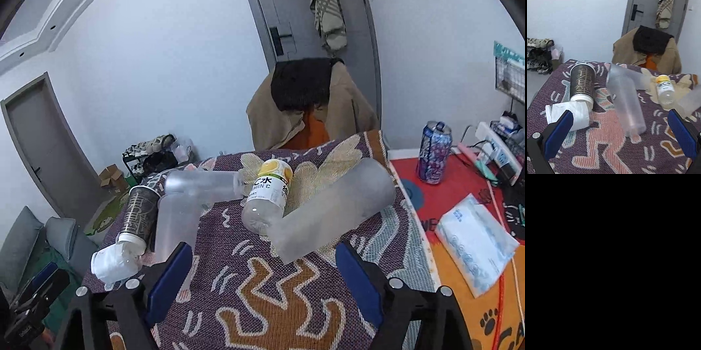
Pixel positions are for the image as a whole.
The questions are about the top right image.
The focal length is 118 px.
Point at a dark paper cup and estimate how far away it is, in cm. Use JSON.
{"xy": [581, 83], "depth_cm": 30.5}
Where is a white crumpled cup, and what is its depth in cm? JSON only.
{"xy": [581, 115], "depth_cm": 23.2}
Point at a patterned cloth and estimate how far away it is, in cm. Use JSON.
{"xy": [612, 155], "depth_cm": 21.6}
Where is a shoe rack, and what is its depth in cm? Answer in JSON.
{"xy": [536, 56], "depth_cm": 146.1}
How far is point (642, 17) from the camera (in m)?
1.483
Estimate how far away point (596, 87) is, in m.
0.413
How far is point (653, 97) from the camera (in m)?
0.418
